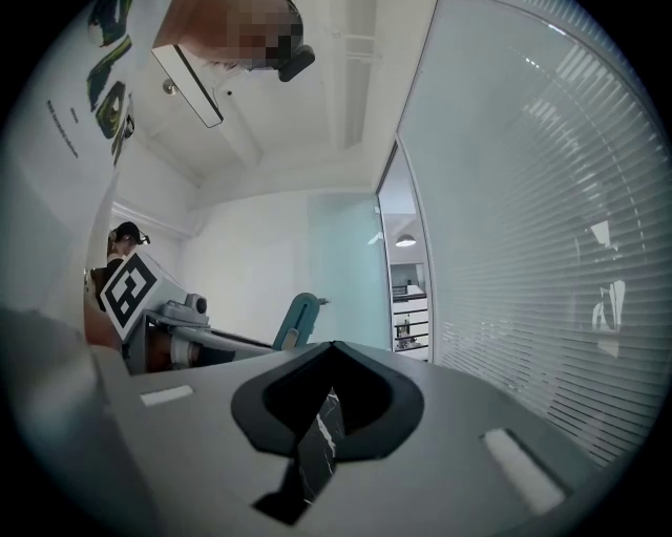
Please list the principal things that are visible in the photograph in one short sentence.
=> The photograph shows black gripper jaws, two people, a device bearing a black-and-white marker, a glass partition, and a doorway with shelves beyond it.
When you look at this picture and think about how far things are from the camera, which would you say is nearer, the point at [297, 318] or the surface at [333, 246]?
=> the point at [297, 318]
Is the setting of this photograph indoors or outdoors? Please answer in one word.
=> Indoors
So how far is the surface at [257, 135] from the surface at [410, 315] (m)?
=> 3.87 m
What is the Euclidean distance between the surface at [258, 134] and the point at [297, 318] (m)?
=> 3.10 m
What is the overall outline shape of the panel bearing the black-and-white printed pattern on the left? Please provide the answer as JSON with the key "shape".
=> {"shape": "square"}
